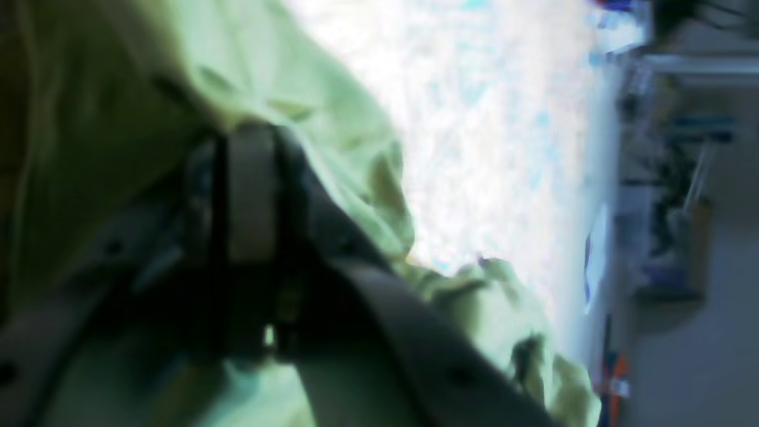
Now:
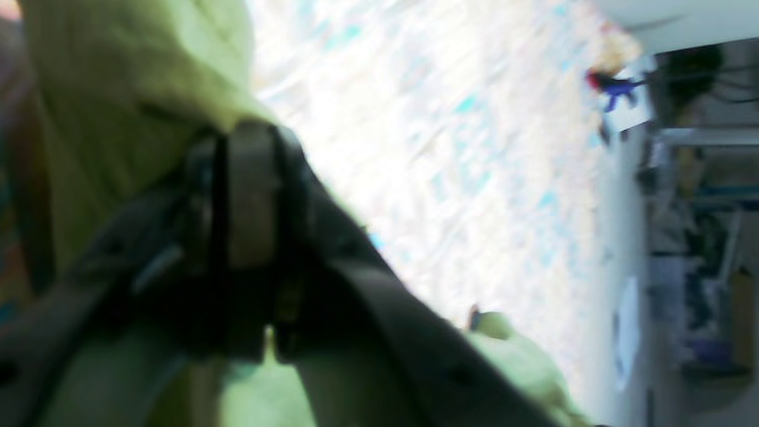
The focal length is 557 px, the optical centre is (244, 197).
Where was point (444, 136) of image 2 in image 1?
[445, 34]
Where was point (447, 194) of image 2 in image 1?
[443, 101]
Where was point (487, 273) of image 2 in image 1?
[478, 195]
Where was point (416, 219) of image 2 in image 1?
[410, 128]
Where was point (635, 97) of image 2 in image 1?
[630, 16]
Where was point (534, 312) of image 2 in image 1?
[518, 238]
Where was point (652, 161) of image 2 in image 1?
[634, 87]
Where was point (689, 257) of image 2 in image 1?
[658, 186]
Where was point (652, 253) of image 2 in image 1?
[625, 181]
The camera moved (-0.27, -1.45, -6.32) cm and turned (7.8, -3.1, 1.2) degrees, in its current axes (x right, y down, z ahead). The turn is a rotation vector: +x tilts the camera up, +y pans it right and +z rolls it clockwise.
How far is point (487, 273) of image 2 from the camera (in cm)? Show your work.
In image 1: (478, 195)
Lens distortion: small
Without the rotation = (478, 195) rotated by (-7.8, 3.1, -1.2) degrees = (517, 267)
Shift in x = 517 - 487 = 30 px
Pixels from centre = 517 - 244 = 273 px
Depth = (focal length * move right - pixels from centre * move ahead) / shift = (557 * (-0.27) - 273 * (-6.32)) / 30 = (-150.39 - (-1725.36)) / 30 = 1574.97 / 30 = 52.5 cm
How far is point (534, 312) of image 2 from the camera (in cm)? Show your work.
In image 1: (518, 238)
Lens distortion: small
Without the rotation = (518, 238) rotated by (-7.8, 3.1, -1.2) degrees = (564, 311)
Shift in x = 564 - 534 = 30 px
Pixels from centre = 564 - 244 = 320 px
Depth = (focal length * move right - pixels from centre * move ahead) / shift = (557 * (-0.27) - 320 * (-6.32)) / 30 = (-150.39 - (-2022.4)) / 30 = 1872.01 / 30 = 62.4 cm
